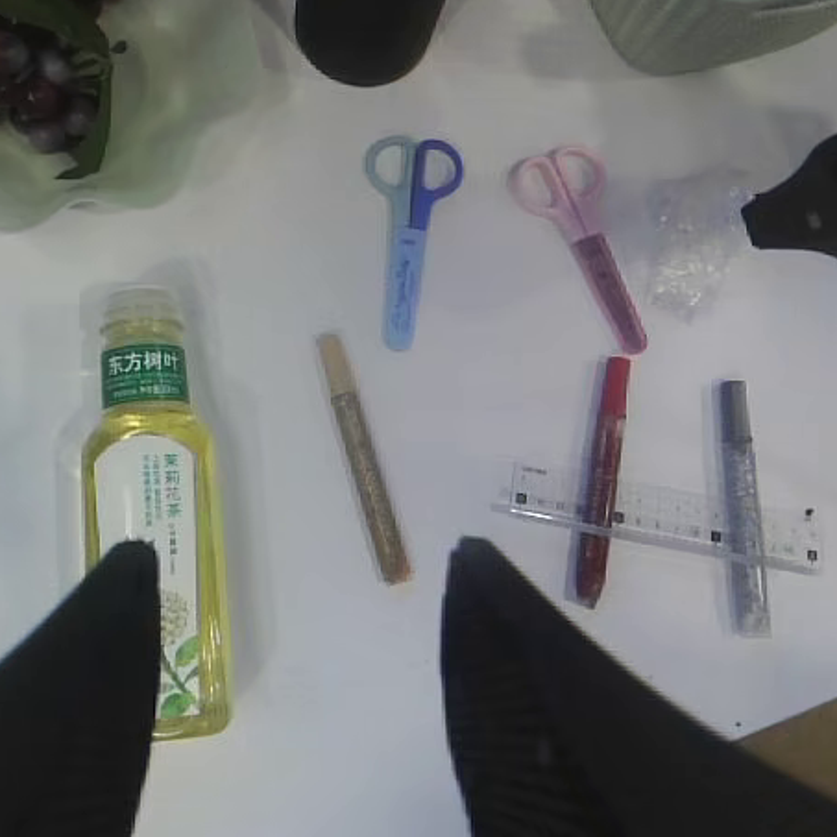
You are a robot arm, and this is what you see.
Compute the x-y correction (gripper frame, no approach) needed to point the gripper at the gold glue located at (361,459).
3.3 cm to the right; 13.6 cm down
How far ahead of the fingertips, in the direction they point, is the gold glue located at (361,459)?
30.6 cm
